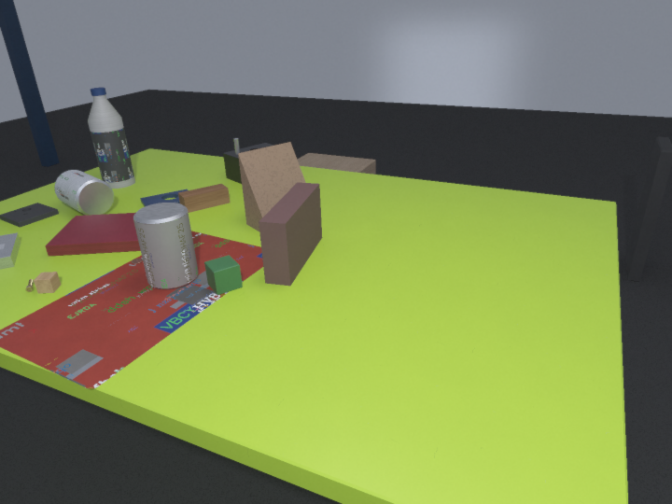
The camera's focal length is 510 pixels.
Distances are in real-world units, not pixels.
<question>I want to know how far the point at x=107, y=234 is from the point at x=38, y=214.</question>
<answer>9 inches</answer>
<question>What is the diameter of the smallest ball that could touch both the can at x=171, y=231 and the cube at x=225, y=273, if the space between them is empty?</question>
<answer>1 inch</answer>
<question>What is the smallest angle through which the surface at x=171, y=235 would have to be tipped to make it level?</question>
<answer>90°</answer>
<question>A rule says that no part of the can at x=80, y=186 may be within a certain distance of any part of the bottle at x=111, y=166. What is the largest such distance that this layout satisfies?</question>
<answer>3 inches</answer>
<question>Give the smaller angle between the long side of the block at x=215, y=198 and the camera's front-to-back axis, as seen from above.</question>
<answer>58°</answer>
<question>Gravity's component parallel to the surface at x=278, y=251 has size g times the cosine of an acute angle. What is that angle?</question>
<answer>0°</answer>
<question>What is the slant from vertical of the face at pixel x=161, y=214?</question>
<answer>89°</answer>
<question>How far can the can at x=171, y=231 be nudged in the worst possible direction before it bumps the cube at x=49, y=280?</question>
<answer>5 inches</answer>
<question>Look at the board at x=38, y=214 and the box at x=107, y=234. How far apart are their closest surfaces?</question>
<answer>4 inches</answer>
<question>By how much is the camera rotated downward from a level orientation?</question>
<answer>27°</answer>
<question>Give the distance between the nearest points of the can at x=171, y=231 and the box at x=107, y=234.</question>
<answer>3 inches</answer>
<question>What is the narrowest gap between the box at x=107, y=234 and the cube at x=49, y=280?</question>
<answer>4 inches</answer>
